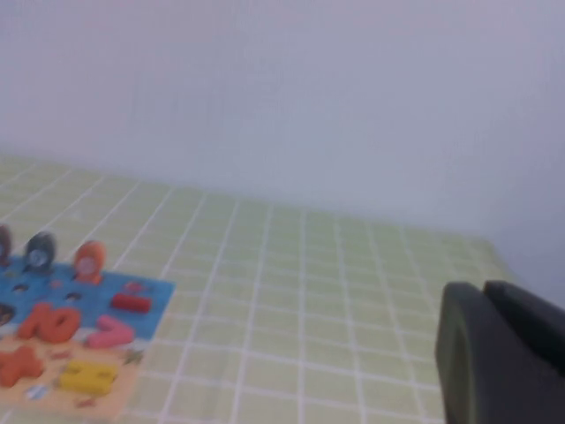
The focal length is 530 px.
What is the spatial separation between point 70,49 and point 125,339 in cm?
45.0

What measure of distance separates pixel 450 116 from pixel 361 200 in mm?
163

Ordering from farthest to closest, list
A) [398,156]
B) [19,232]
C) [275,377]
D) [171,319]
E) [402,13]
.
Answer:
1. [398,156]
2. [402,13]
3. [19,232]
4. [171,319]
5. [275,377]

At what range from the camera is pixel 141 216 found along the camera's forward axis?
2.121 feet

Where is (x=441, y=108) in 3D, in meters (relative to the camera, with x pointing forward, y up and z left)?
(0.708, 0.145, -0.219)

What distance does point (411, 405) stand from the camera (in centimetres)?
41.7

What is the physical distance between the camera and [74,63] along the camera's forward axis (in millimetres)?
708

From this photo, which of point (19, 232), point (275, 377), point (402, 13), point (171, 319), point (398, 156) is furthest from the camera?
point (398, 156)

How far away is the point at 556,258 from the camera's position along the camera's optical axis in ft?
2.56

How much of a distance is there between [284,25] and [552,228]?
46.8cm

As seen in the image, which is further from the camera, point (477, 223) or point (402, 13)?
point (477, 223)

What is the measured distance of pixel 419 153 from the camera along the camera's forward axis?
732 mm

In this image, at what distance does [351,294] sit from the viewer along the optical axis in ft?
1.83

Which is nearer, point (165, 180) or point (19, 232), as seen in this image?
point (19, 232)

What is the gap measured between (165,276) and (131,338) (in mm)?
113

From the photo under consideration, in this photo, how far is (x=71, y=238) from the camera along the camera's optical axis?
56.9 cm

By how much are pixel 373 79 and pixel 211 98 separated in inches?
8.51

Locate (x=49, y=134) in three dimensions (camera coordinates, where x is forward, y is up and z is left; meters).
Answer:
(0.747, 0.116, 0.313)

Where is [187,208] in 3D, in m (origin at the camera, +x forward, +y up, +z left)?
(0.690, 0.012, 0.114)

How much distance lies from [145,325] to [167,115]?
368mm

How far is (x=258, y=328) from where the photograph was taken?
47.4cm

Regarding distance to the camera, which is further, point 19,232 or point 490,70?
point 490,70

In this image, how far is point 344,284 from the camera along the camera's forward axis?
0.57 meters
